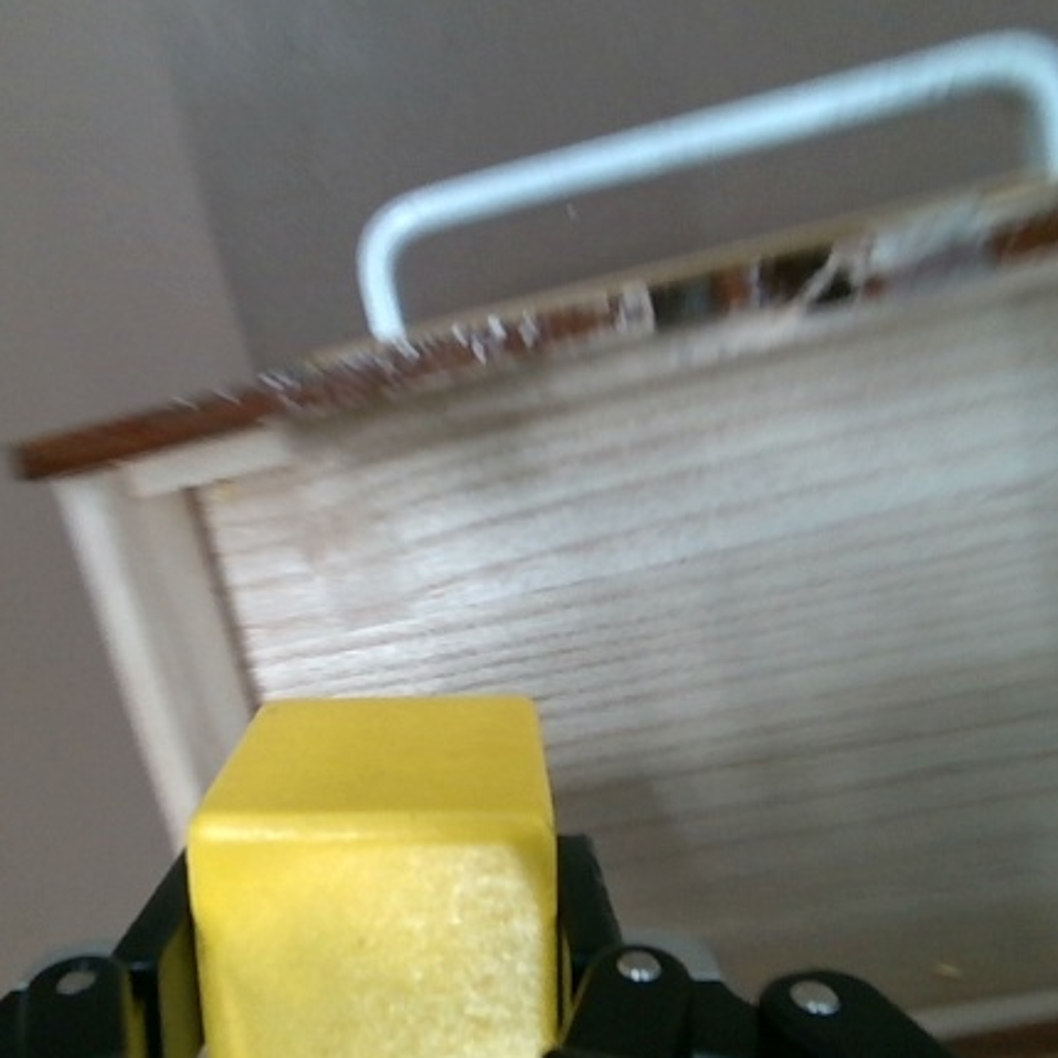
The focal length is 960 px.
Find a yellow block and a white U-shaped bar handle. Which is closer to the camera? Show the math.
Yellow block: pixel (371, 849), depth ≈ 12.6 cm
White U-shaped bar handle: pixel (1027, 67), depth ≈ 20.6 cm
Comparison: 12.6 < 20.6
Answer: yellow block
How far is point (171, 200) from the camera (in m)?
0.357
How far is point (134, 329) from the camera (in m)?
0.371
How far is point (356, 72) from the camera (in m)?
0.341
